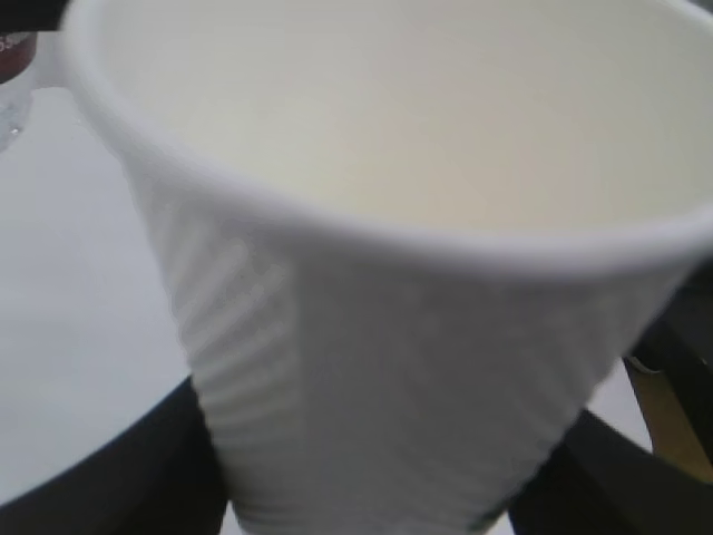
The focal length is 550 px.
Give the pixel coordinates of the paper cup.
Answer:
[390,290]

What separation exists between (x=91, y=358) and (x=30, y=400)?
37mm

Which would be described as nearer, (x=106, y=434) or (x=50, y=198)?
(x=106, y=434)

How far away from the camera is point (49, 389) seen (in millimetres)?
297

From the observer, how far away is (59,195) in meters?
0.455

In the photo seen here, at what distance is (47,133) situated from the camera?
542 millimetres

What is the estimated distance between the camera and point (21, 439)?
0.890 ft

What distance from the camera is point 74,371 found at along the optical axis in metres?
0.308

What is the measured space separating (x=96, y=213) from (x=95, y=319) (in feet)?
0.422

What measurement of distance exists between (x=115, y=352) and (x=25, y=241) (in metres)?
0.142

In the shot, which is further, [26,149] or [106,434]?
[26,149]

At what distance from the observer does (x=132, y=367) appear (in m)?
0.315

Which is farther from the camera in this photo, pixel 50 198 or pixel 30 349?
pixel 50 198

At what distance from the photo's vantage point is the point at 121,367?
31.4 cm

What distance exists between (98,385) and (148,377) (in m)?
0.026

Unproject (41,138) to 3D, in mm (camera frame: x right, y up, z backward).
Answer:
(-303, 107, -533)

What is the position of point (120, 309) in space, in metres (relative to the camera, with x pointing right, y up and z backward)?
(-0.151, -0.038, -0.353)

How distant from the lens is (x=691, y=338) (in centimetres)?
32.1
